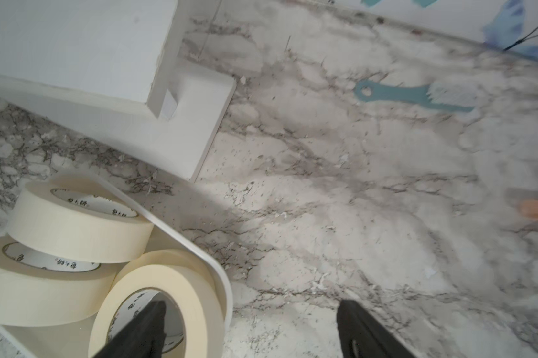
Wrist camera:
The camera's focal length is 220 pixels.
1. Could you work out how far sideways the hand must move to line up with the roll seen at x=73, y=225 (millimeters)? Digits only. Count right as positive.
-130
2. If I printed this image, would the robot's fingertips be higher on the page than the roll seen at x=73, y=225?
no
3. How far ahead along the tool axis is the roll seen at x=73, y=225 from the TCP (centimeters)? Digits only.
7.2
